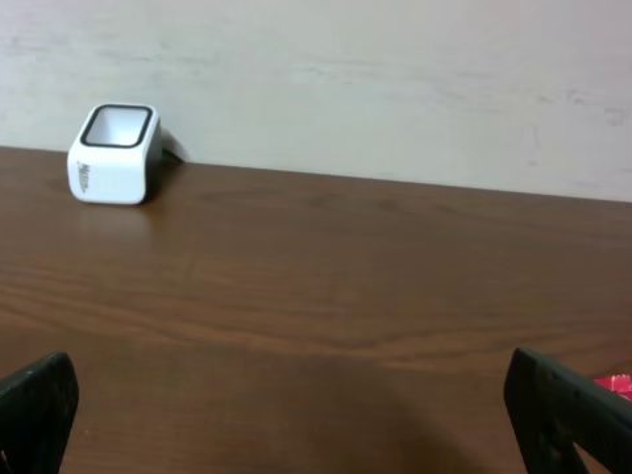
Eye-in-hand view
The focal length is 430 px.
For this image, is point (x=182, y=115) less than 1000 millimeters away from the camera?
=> Yes.
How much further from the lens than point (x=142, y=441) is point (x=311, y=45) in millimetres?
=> Roughly 284 millimeters.
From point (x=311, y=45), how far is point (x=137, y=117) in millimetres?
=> Roughly 235 millimeters.
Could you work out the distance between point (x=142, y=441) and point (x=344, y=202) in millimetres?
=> Roughly 374 millimeters.
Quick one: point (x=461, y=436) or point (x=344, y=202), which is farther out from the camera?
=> Point (x=344, y=202).
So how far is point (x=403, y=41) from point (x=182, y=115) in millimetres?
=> Roughly 305 millimeters.
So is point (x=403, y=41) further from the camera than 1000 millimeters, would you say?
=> No.
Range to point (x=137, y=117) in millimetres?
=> Roughly 513 millimeters.
